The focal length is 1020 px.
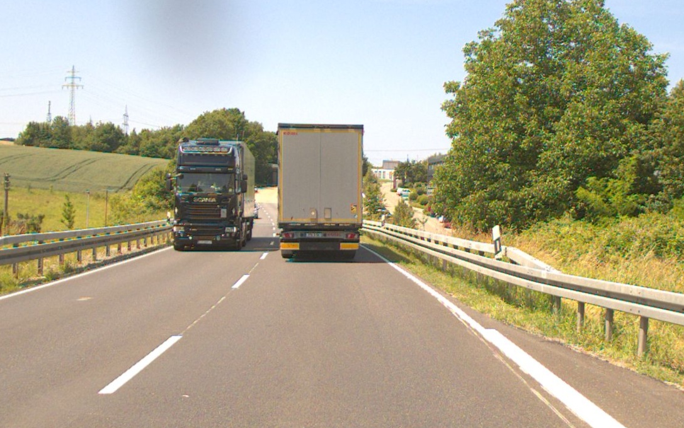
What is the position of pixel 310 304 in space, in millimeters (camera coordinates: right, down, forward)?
(-528, 1467, 17355)

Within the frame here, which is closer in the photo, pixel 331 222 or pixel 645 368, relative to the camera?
pixel 645 368

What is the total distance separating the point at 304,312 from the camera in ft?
53.1

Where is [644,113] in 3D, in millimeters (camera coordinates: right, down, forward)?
(13439, -4262, 44886)

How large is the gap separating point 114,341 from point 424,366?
4.10m

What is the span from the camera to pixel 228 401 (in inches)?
337

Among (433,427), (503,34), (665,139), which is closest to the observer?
(433,427)

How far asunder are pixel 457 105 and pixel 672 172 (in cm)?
1104

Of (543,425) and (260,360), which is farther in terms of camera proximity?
(260,360)

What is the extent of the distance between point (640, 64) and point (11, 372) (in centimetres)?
3999

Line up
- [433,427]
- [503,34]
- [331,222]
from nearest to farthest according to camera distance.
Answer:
[433,427], [331,222], [503,34]

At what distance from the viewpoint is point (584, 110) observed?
43.2 m

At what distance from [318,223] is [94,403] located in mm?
21423

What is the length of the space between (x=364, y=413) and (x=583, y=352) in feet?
14.8

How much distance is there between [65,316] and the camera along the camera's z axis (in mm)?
15599

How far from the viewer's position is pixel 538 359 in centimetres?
1110

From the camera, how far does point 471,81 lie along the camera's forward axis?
46.0 meters

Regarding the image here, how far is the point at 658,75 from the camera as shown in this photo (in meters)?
45.9

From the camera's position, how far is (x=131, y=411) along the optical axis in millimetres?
8118

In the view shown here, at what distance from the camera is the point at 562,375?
9.98 m

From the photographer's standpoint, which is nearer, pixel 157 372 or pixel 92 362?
pixel 157 372

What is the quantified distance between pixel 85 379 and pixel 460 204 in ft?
129

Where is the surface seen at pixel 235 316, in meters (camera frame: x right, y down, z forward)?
(-1.61, 1.48, 15.50)
